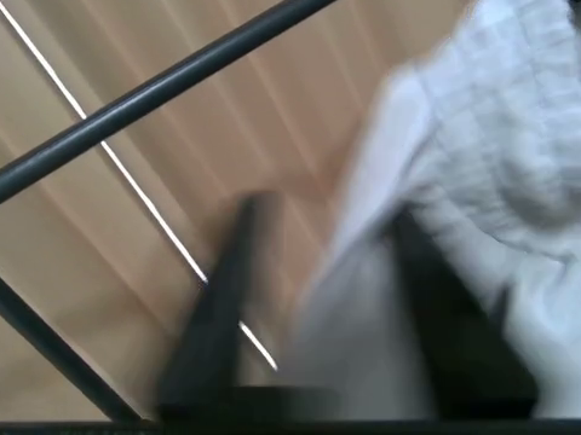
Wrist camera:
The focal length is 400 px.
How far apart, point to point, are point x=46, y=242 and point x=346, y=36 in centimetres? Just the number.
51
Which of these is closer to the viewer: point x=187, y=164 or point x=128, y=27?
point x=128, y=27
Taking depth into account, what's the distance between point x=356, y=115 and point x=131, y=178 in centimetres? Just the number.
36
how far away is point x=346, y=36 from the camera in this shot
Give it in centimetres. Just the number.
59
